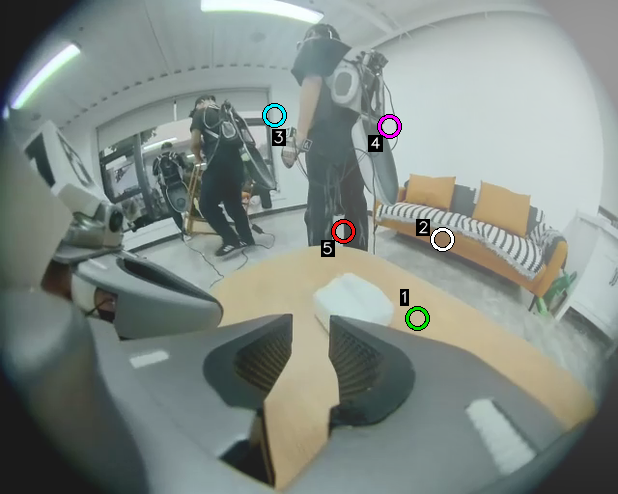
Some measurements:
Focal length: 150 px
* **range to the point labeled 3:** 7.0 ft.
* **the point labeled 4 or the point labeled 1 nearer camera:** The point labeled 1.
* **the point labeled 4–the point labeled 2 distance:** 5.4 ft.
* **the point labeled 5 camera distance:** 5.6 ft.
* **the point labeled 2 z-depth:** 2.9 ft.
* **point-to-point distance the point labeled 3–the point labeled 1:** 10.6 ft.
